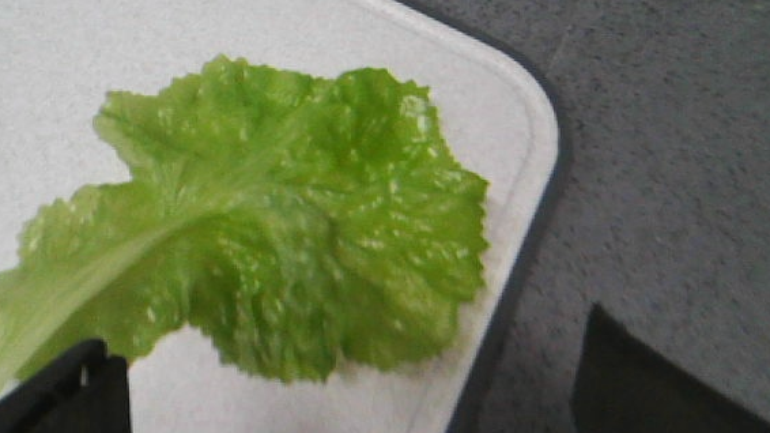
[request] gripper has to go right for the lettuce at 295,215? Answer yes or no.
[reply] No
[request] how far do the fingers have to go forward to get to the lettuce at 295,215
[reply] 3.4 in
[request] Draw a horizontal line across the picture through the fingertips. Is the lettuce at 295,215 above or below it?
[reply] Above
